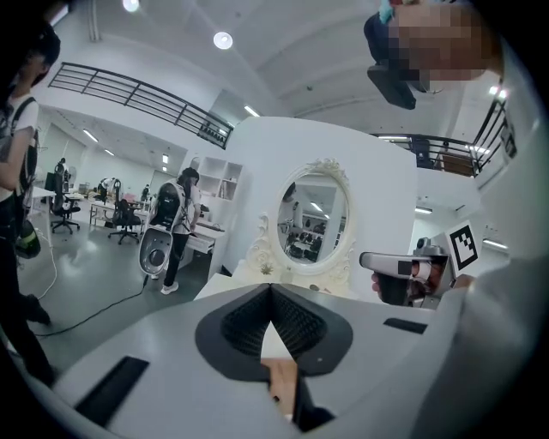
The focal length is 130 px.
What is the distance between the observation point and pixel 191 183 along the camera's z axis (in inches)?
48.10

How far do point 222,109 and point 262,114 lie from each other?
157.6 cm

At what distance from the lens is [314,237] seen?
792 mm

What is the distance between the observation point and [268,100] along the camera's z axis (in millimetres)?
3963

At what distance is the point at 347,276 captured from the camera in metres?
0.74

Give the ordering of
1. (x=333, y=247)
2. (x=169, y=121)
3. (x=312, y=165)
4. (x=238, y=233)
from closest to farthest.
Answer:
(x=312, y=165), (x=333, y=247), (x=238, y=233), (x=169, y=121)

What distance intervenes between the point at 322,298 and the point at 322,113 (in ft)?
21.55

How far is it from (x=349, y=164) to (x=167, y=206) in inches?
71.19

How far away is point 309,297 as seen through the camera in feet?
0.25

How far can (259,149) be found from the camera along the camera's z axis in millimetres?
2263

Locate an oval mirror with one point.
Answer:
[315, 219]

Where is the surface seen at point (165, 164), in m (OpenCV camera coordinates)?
(-3.813, -1.954, 3.656)

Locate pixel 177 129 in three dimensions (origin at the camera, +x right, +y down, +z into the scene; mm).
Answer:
(-2483, -2357, 2536)

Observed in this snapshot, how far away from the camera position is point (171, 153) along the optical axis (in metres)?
3.05

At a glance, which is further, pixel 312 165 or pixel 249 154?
pixel 249 154

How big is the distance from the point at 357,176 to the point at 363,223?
1.459 ft

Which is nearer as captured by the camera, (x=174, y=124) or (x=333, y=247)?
(x=333, y=247)

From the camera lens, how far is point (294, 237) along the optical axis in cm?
77.2
